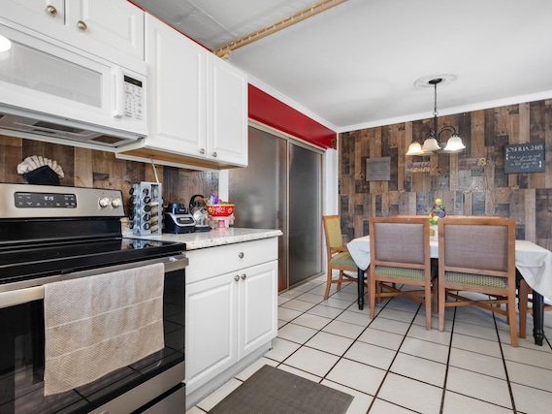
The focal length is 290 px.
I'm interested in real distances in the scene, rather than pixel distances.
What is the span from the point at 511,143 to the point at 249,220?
3475 millimetres

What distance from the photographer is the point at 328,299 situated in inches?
131

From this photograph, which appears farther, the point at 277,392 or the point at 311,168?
the point at 311,168

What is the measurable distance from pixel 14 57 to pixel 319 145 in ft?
12.3

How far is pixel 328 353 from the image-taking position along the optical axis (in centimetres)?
209

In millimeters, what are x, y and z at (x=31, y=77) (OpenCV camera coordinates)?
(-971, -516, 1120)

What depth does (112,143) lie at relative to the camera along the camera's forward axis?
1.63 m

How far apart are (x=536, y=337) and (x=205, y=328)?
246 cm

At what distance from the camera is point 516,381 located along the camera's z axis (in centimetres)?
179

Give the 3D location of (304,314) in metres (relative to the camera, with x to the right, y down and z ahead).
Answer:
(0.27, 1.04, 2.83)

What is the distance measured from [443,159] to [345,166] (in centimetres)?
140

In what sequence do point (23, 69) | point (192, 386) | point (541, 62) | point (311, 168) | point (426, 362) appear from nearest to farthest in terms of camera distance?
1. point (23, 69)
2. point (192, 386)
3. point (426, 362)
4. point (541, 62)
5. point (311, 168)

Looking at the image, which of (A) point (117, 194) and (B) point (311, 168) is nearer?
(A) point (117, 194)

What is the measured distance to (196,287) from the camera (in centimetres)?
149

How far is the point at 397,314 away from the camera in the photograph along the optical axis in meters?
2.87

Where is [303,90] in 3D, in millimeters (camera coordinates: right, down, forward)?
(318, -1383, 3473)

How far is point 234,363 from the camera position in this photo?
173cm

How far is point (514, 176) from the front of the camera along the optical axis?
12.4 ft

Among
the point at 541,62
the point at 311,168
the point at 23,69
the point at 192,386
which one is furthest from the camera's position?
the point at 311,168

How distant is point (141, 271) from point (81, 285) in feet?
0.73

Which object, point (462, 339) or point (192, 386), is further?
point (462, 339)

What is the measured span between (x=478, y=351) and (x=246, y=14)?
9.71 ft

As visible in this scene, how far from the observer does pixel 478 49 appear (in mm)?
2623
